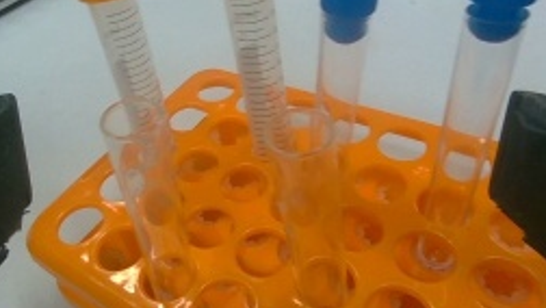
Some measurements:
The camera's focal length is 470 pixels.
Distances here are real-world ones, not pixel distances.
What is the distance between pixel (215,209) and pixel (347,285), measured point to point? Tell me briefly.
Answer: 0.053 m
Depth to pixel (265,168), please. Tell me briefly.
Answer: That's 0.186 m.
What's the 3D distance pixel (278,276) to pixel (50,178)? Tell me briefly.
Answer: Close to 0.170 m.
